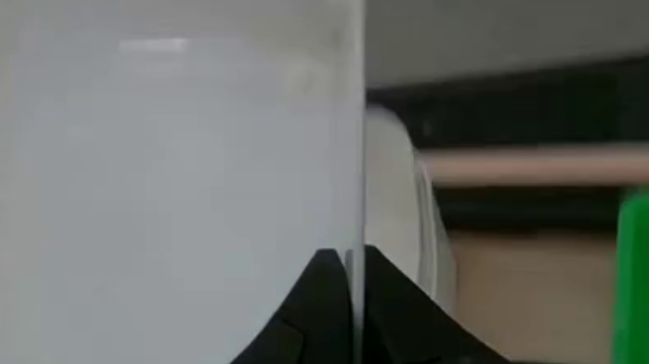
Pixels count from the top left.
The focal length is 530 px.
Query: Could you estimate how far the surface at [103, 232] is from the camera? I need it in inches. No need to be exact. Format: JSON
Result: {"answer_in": 7}
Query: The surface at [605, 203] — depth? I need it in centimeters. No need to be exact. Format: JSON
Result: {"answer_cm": 25}
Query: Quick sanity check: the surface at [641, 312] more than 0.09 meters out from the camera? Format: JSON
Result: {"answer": true}
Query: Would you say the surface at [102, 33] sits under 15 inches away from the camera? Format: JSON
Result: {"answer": true}
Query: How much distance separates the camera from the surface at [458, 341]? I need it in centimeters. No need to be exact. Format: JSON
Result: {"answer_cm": 7}
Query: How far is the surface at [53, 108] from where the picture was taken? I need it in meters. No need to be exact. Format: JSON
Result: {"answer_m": 0.18}
